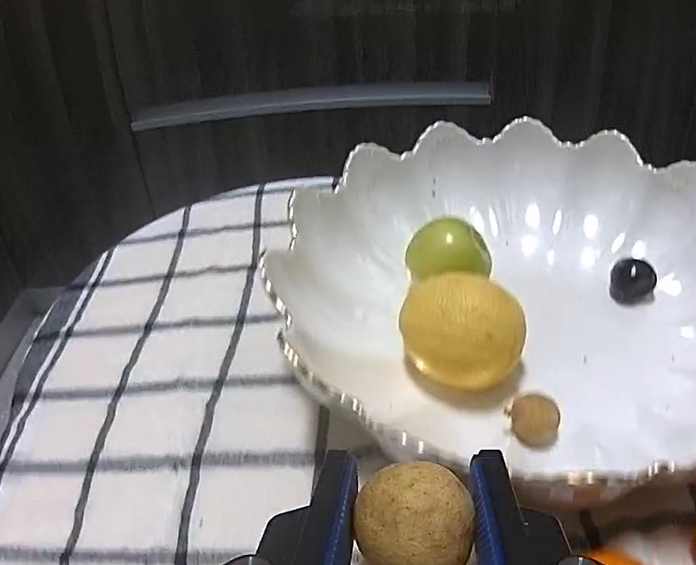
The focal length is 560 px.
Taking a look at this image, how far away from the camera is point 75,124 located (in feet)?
2.847

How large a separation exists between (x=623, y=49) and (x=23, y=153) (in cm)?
104.7

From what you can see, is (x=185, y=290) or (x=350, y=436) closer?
(x=350, y=436)

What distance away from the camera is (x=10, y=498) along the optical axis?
0.242 m

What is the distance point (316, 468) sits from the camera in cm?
25.1

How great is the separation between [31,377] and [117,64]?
664 millimetres

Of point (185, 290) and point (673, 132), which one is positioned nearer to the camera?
point (185, 290)

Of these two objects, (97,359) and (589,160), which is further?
(589,160)

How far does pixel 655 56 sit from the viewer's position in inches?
29.14

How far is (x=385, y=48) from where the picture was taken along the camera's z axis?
787 millimetres

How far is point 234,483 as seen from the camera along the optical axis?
247 millimetres

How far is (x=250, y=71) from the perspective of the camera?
0.817m

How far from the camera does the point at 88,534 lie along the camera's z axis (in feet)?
0.740

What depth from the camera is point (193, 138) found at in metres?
0.886

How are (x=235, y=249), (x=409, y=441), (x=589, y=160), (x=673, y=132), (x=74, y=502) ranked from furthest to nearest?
(x=673, y=132) → (x=235, y=249) → (x=589, y=160) → (x=74, y=502) → (x=409, y=441)

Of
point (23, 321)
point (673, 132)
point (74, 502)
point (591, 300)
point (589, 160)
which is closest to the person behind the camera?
point (74, 502)

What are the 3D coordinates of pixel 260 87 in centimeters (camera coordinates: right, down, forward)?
(-14.2, -30.5, 83.5)

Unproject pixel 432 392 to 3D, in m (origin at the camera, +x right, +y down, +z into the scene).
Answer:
(0.041, 0.055, 0.272)

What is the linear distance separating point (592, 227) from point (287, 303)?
0.221m

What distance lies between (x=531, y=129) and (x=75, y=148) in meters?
0.820

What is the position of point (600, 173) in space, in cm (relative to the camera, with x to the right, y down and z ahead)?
(17.2, -7.8, 35.4)

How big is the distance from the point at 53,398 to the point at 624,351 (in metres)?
0.332

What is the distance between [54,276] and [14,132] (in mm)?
335
